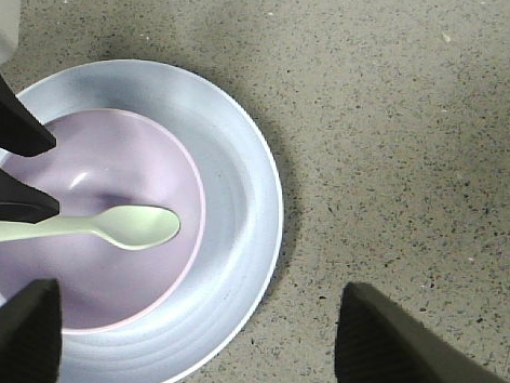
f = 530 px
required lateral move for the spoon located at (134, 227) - Left.
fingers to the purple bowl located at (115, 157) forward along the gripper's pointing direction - 9.2 in.
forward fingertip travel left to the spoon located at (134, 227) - 7.9 in.
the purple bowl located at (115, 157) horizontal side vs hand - Left.
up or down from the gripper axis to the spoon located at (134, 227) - Down.
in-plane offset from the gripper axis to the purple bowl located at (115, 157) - Left by 2.2 in, down by 1.5 in.
